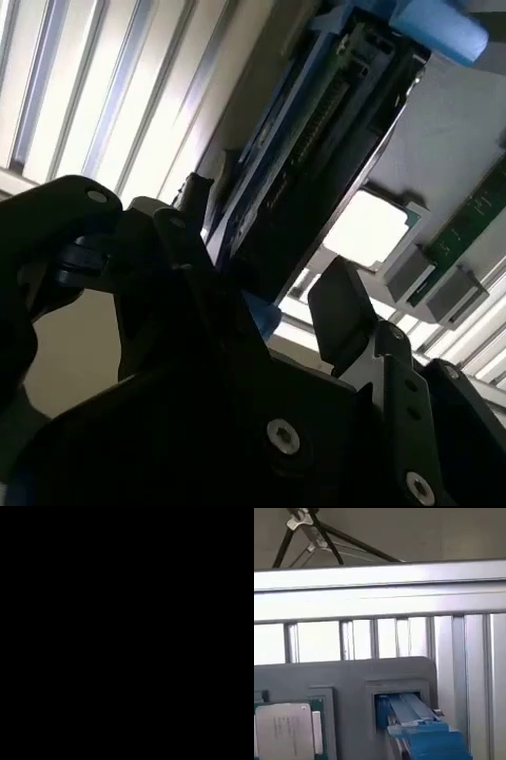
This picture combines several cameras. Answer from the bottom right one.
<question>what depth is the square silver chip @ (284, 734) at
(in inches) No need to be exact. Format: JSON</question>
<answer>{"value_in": 10}</answer>
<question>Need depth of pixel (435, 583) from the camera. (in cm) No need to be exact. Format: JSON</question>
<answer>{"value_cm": 27}</answer>
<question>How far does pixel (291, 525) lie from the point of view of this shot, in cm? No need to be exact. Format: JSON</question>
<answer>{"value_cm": 75}</answer>
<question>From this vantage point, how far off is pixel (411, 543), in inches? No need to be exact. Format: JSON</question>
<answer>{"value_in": 43}</answer>
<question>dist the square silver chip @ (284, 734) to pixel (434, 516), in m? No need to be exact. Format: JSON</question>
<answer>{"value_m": 0.98}</answer>
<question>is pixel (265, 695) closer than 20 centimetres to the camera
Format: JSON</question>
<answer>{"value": false}</answer>
